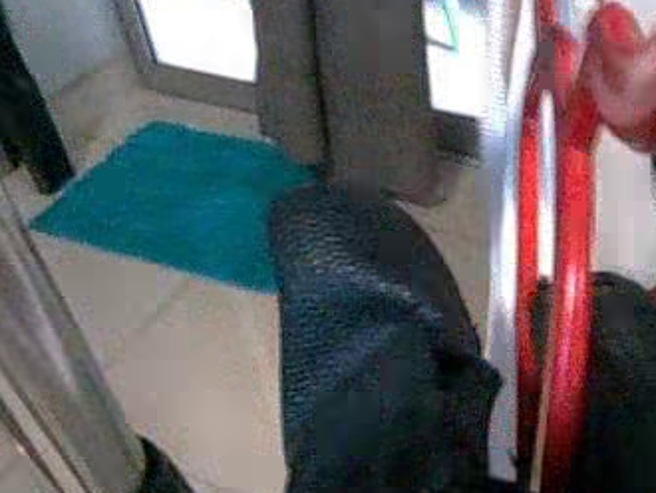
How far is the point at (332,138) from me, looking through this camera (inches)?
Around 45.5 in.
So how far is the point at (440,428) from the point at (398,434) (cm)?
Around 0.3 cm, point to point.
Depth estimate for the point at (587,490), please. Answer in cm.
6.4 cm, roughly.
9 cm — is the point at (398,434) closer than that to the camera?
yes
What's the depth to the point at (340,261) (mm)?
Roughly 93 mm from the viewpoint.
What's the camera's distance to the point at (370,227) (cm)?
Depth: 9.9 cm.
